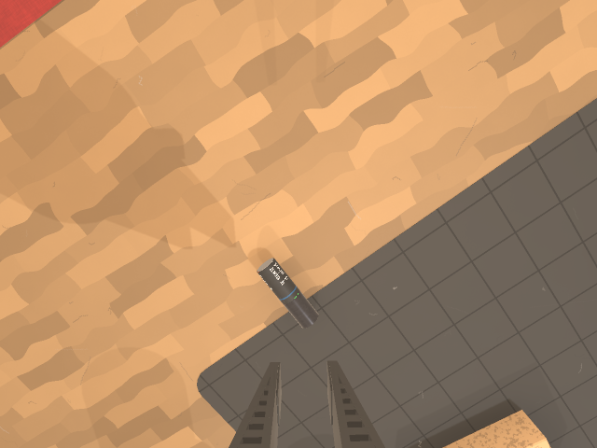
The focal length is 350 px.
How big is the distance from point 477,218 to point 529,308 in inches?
3.10

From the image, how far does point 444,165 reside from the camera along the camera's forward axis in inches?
8.83

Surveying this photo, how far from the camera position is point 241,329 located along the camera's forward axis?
24.8 cm

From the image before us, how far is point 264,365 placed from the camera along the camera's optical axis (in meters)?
0.255

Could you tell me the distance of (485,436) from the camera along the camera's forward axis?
26.5cm

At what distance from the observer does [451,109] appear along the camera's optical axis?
0.216 m

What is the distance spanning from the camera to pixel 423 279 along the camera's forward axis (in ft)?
0.794

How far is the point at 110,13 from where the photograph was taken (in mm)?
200

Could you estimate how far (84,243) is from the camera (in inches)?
9.10

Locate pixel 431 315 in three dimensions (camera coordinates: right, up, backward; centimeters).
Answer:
(9.3, -6.4, -24.9)

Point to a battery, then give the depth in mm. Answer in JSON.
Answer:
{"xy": [287, 293], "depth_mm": 227}

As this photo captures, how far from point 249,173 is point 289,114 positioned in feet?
0.143

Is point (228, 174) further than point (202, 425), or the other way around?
point (202, 425)

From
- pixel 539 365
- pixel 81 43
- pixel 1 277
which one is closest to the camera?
pixel 81 43

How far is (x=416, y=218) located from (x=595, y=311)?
149 millimetres

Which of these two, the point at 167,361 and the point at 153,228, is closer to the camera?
the point at 153,228

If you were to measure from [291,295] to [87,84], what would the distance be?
0.176 meters

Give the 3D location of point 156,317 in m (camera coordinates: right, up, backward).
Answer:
(-0.098, -0.065, -0.245)
